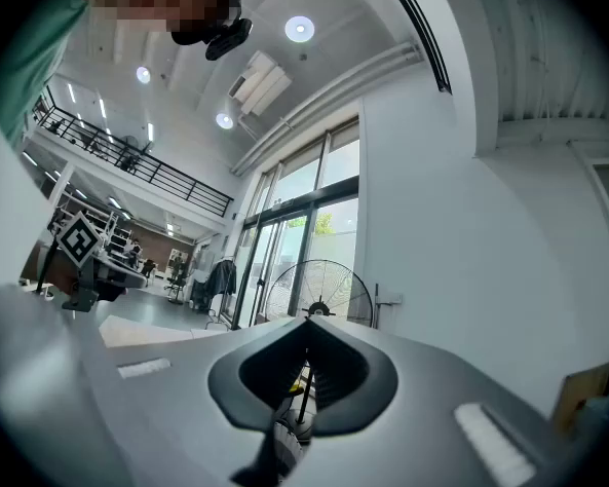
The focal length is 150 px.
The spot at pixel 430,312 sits 81.6 cm from the camera.
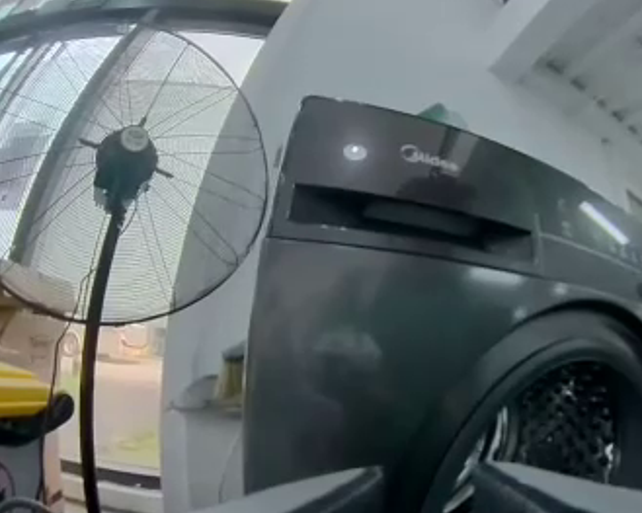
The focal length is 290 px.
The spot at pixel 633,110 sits 144.6 cm from the camera.
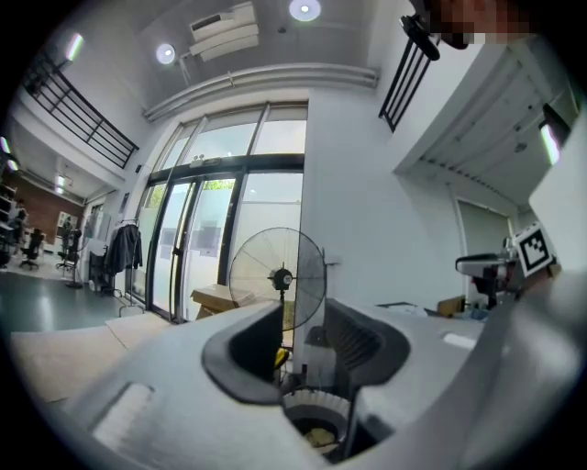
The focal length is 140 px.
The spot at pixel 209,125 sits 246.7 cm from the camera.
